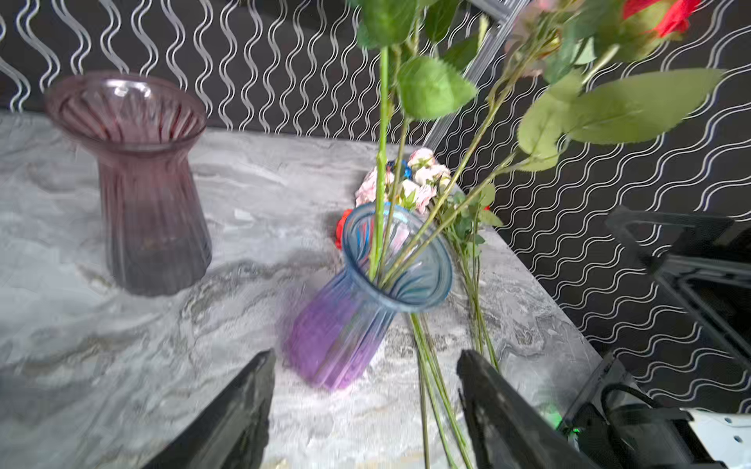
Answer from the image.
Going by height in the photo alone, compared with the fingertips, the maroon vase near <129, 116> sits higher.
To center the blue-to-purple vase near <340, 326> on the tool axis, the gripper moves 28 mm to the left and 106 mm down.
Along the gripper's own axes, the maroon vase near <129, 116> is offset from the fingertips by 210 mm to the left, 62 mm up and 180 mm forward.
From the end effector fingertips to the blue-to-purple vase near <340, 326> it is 160 mm.
